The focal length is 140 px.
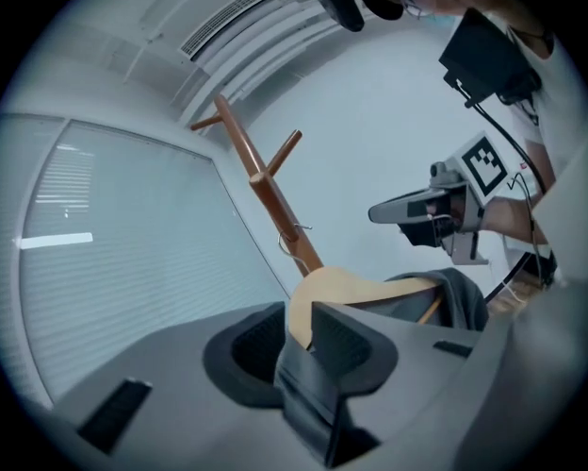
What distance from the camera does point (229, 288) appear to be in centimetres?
57.6

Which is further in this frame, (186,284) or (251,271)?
(251,271)

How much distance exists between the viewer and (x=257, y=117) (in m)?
1.046

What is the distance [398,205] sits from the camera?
0.158 m

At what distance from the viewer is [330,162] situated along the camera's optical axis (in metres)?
0.859

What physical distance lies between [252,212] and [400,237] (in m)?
1.011

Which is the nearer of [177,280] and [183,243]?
[177,280]

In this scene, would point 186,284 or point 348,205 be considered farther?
point 348,205

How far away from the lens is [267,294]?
0.742 m

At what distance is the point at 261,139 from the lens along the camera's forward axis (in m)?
1.052

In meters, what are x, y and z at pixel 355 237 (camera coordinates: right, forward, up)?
(0.379, 0.831, -0.012)

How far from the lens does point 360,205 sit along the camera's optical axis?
2.596 feet

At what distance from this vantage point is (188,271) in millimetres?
446

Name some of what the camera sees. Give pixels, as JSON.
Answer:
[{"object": "garment", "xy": [461, 296]}, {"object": "coat rack", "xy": [263, 178]}, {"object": "hanger", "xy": [362, 289]}, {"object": "hook", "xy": [287, 241]}]

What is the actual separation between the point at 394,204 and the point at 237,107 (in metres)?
1.780

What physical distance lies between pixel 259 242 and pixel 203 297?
531 mm

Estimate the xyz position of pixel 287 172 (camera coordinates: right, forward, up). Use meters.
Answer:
(-0.046, 0.985, 0.462)

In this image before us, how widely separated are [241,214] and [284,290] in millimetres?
574
